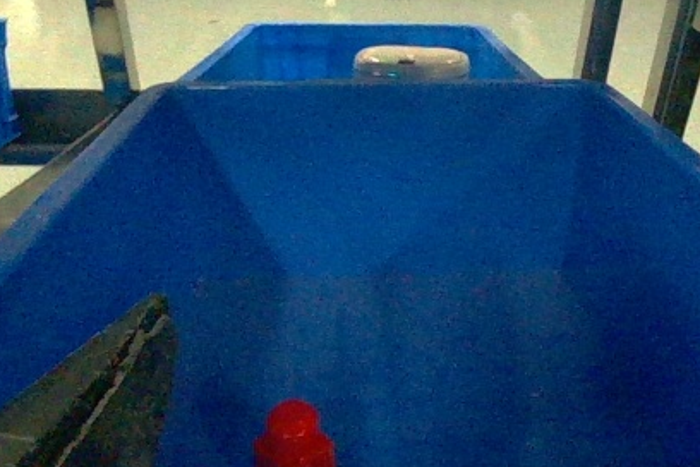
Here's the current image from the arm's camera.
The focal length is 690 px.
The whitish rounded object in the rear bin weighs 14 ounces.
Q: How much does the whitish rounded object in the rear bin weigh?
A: It weighs 14 ounces.
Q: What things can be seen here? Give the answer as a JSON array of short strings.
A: ["blue bin in front", "second blue bin behind", "red object with a rounded top", "whitish rounded object", "dark gripper finger"]
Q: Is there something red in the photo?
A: Yes, there is a red object at the bottom of the photo.
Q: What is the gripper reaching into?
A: It is reaching into a blue plastic bin with sloping sides.
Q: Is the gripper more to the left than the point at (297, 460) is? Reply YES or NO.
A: NO.
